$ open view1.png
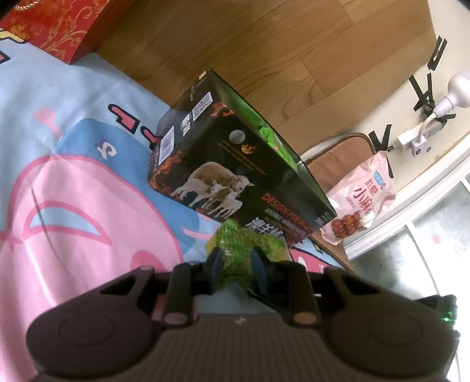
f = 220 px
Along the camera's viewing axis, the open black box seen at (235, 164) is 157 mm out.
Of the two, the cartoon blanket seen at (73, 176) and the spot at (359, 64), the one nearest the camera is the cartoon blanket seen at (73, 176).
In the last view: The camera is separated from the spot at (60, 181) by 93 mm.
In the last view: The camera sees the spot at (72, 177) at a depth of 101 mm.
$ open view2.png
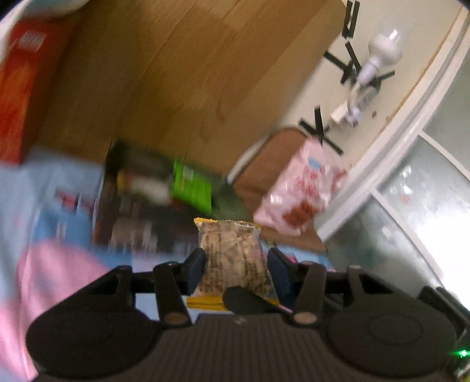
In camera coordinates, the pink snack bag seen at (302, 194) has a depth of 477 mm.
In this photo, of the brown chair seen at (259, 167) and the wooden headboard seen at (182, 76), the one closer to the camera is the wooden headboard.
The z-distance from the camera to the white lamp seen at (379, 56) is 301 mm.
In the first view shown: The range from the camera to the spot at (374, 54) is 257 mm.
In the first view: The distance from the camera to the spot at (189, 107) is 162 mm.
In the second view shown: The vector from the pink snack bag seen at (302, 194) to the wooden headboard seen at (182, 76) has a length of 344 mm.
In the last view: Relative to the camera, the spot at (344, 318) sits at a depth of 56 mm.
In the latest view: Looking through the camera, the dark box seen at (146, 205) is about 201 mm away.
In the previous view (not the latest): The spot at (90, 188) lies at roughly 109 mm from the camera.
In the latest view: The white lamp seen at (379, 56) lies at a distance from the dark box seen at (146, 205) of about 487 mm.
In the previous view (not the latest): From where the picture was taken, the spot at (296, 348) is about 46 mm away.
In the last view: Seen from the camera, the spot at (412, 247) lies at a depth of 495 mm.
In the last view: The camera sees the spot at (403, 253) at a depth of 513 mm.
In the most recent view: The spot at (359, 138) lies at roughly 599 mm from the camera.
